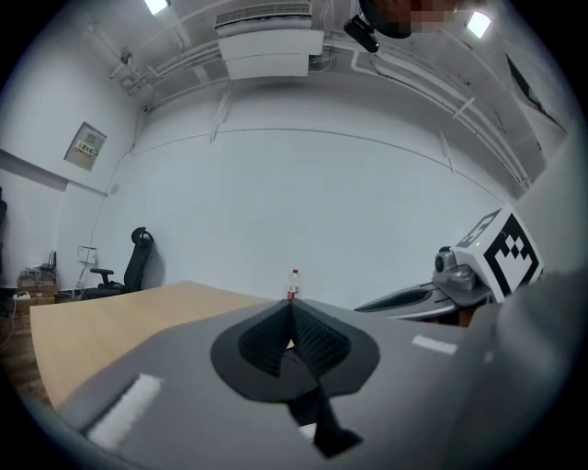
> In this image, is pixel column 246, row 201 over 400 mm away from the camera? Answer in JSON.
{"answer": true}
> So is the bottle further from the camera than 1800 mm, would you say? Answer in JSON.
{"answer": false}
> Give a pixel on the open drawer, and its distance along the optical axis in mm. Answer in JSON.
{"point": null, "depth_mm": null}
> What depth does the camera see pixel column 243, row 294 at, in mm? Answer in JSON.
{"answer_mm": 921}
